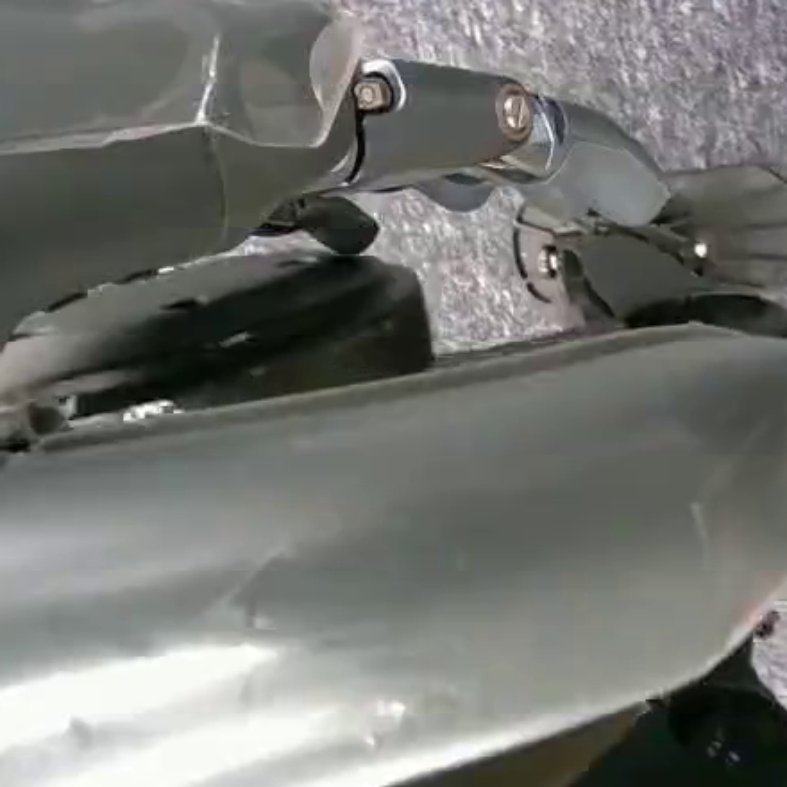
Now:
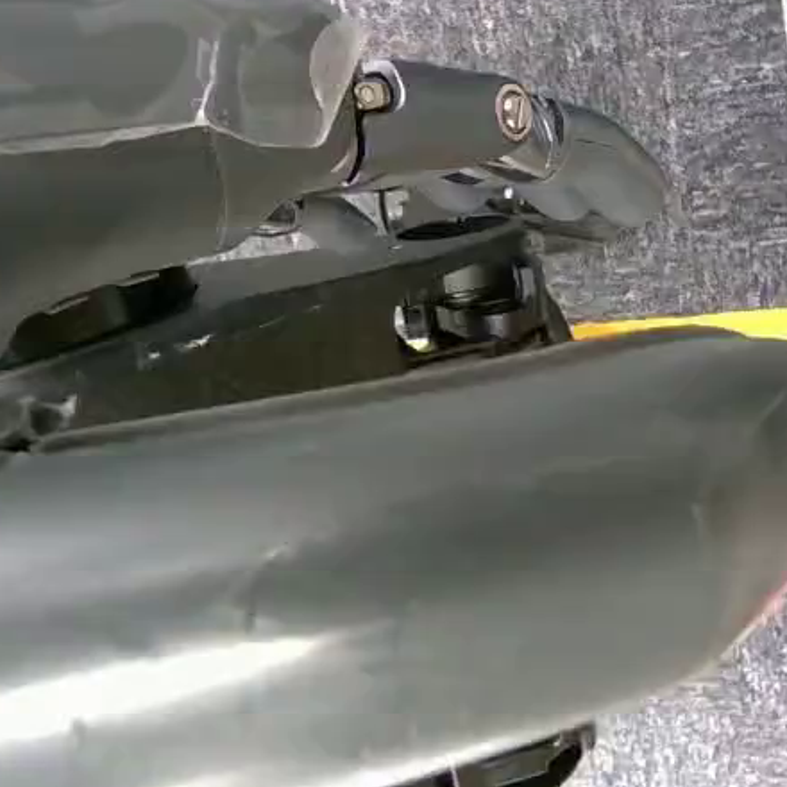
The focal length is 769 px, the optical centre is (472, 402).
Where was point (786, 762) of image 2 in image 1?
out of view
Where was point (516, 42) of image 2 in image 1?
[670, 72]
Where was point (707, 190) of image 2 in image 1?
out of view
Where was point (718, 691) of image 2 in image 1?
out of view
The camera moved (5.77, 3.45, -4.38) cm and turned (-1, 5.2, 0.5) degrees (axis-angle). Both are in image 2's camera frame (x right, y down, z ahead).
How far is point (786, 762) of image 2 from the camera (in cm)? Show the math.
Match in image 1: out of view, so can't triangulate
Estimated depth ≈ 77.7 cm
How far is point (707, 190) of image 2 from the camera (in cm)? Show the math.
Match in image 1: out of view, so can't triangulate
Estimated depth ≈ 59.6 cm
